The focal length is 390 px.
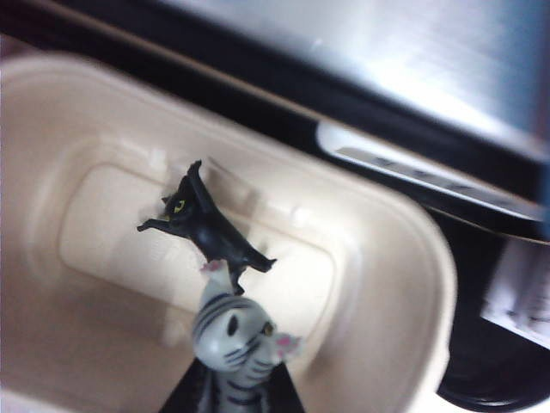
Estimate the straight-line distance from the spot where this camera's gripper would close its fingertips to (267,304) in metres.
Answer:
0.087

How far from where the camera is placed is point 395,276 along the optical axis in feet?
0.540

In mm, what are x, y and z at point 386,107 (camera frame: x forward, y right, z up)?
(73, 20, 18)

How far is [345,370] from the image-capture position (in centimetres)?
17.4

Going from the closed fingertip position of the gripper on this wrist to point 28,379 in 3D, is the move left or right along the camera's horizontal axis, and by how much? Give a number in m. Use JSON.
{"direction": "left", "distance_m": 0.076}

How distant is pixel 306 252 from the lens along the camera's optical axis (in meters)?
0.184

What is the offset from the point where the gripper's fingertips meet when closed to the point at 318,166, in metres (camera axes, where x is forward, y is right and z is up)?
(0.040, 0.022, 0.051)

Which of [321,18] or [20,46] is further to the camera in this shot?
[20,46]

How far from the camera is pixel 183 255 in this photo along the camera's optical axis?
7.02 inches

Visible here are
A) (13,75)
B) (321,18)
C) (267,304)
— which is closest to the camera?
(321,18)

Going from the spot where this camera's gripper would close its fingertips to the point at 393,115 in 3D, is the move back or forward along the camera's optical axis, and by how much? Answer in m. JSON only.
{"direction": "back", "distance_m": 0.022}

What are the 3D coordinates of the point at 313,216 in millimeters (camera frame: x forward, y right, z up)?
(179, 15, -5)

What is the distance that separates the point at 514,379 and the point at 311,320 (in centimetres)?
9.8

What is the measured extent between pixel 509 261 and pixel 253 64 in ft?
0.418

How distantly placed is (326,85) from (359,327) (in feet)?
0.434

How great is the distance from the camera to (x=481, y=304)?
156mm

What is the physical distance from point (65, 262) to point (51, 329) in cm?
2.9

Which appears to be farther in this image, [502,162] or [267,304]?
[267,304]

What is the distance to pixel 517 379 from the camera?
0.182 m

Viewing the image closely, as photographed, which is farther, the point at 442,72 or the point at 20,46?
the point at 20,46

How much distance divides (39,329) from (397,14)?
0.164 meters

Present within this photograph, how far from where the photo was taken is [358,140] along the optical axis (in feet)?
0.309

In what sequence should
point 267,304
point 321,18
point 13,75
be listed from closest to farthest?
point 321,18 < point 13,75 < point 267,304

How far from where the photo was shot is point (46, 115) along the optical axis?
0.484 feet

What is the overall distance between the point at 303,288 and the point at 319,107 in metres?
0.123

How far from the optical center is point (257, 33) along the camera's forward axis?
0.225 feet

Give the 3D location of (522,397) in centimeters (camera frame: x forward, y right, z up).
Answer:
(18.4, 11.4, -9.0)
